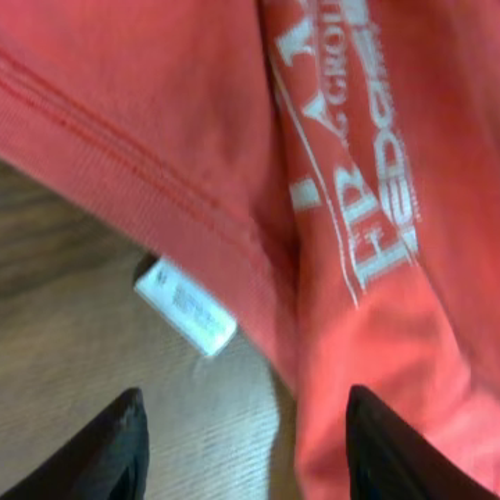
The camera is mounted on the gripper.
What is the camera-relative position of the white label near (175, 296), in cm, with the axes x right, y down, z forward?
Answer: (-2.2, 1.4, 13.5)
